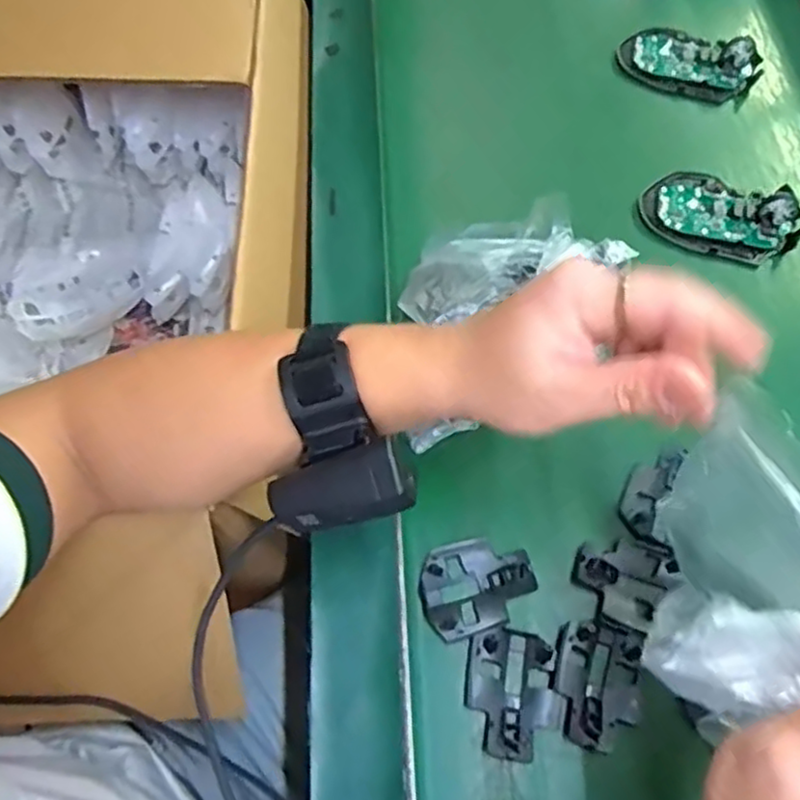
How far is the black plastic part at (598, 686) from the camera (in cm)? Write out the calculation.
Edge pixels: (599, 618), (595, 752)
True size ~ 7.5 cm
Size in the image = sqrt((599 - 595)**2 + (752 - 618)**2) = 134 px
Focal length ~ 690 px
Depth = focal length * true size / size in the image = 690 * 7.5 / 134 = 38.6 cm
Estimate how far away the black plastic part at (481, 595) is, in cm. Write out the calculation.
Edge pixels: (418, 588), (537, 588)
True size ~ 7.0 cm
Size in the image = 537 - 418 = 119 px
Depth = focal length * true size / size in the image = 690 * 7.0 / 119 = 40.6 cm
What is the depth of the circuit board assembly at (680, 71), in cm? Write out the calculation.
Edge pixels: (615, 58), (762, 73)
True size ~ 12.6 cm
Size in the image = sqrt((762 - 615)**2 + (73 - 58)**2) = 148 px
Depth = focal length * true size / size in the image = 690 * 12.6 / 148 = 58.7 cm
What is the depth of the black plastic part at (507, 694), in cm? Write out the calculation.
Edge pixels: (512, 629), (512, 761)
True size ~ 7.4 cm
Size in the image = 761 - 629 = 132 px
Depth = focal length * true size / size in the image = 690 * 7.4 / 132 = 38.7 cm
